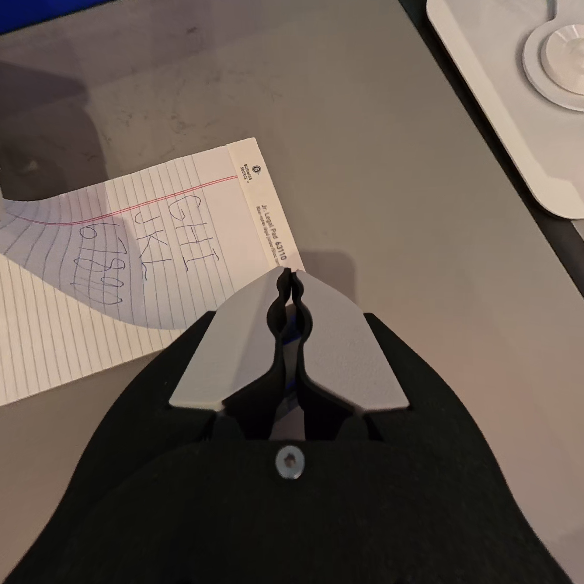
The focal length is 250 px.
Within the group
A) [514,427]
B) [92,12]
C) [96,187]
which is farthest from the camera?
[92,12]

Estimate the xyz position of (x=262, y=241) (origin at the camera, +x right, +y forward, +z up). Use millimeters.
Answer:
(-20, 170, 35)

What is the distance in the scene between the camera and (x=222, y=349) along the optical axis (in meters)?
0.078

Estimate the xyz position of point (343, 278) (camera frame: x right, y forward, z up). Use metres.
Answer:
(0.035, 0.168, 0.009)

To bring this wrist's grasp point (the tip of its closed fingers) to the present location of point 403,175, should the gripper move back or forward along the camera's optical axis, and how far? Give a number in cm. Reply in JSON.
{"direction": "forward", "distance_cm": 3.9}

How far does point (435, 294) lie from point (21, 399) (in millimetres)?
273

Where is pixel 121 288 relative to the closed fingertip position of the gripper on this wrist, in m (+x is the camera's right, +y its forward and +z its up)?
(-0.113, 0.020, -0.008)

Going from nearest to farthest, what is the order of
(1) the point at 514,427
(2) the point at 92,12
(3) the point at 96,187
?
(1) the point at 514,427 → (3) the point at 96,187 → (2) the point at 92,12

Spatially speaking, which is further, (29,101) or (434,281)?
(29,101)

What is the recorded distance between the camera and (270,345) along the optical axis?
0.080 meters

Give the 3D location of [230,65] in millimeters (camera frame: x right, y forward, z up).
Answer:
(-50, 197, 182)

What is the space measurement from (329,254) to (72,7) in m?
0.294

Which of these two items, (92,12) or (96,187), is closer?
(96,187)

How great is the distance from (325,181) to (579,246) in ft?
0.607

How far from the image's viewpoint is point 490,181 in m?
0.181

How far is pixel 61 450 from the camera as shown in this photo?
0.482 feet

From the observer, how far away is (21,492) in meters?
0.142

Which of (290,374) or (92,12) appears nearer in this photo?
(290,374)

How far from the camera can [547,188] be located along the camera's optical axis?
0.176m

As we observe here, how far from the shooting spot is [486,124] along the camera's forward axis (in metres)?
0.191

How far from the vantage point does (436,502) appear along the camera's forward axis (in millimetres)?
44

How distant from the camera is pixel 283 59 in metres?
0.199

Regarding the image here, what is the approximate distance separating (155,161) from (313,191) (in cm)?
11.9

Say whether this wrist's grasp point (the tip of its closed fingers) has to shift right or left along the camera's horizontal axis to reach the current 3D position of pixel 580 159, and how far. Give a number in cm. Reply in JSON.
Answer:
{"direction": "right", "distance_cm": 21.4}

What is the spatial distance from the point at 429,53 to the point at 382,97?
5.8cm

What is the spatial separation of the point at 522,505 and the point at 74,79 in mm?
428

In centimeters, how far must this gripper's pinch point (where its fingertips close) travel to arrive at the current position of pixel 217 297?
5.5
